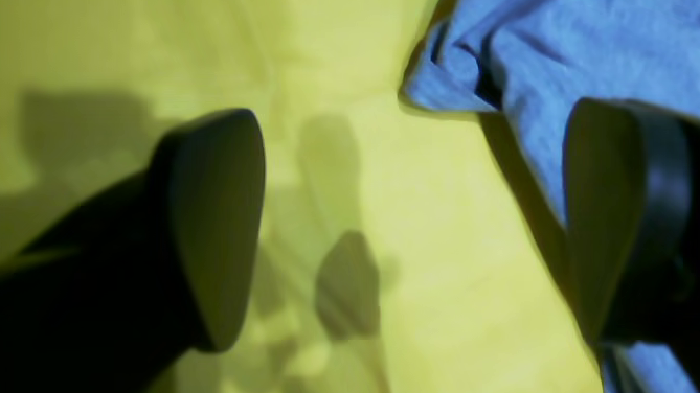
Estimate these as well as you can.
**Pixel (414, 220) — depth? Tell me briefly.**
It's roughly 10.2 in from the lens.

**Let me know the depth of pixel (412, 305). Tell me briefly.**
10.0 in.

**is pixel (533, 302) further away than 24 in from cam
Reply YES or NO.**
NO

